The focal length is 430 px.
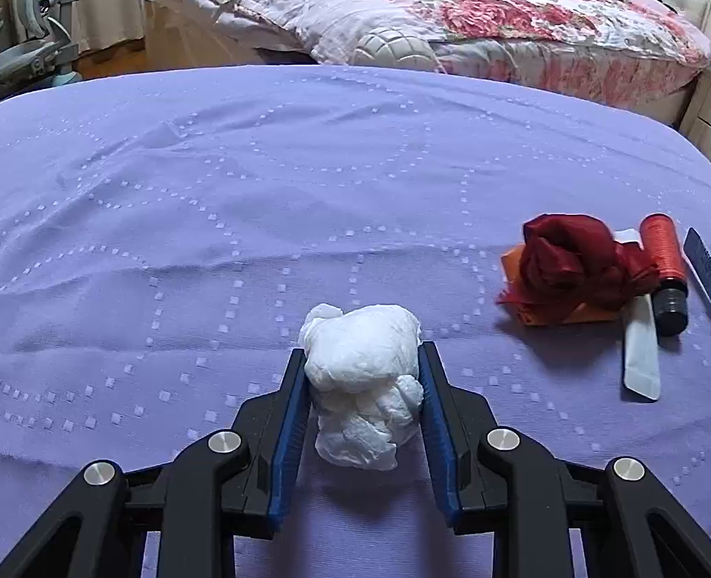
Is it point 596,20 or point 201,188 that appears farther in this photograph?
point 596,20

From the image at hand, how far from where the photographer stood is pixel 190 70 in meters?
0.324

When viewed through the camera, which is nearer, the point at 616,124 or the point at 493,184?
the point at 493,184

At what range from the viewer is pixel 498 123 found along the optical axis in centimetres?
28.0

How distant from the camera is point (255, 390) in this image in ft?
0.468

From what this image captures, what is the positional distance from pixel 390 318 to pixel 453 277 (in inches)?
3.10

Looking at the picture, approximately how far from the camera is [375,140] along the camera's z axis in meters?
0.252

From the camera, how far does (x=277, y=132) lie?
0.253 m

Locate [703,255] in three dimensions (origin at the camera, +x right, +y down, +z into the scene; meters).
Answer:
(0.191, -0.014, 0.175)

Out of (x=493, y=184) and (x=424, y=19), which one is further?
(x=424, y=19)

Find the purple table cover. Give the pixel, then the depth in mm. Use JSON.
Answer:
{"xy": [150, 219], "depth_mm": 196}

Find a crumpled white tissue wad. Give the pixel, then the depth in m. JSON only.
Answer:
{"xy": [364, 380], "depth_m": 0.102}

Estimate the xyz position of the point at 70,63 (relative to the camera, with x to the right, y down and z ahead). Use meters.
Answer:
(-1.452, -1.093, 1.545)

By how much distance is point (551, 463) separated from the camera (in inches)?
2.71

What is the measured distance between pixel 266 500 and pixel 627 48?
108.9 cm

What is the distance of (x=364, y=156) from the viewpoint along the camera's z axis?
0.240 metres

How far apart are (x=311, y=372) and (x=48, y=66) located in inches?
85.67

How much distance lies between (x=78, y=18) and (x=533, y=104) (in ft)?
8.743

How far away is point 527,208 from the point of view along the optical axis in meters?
0.218
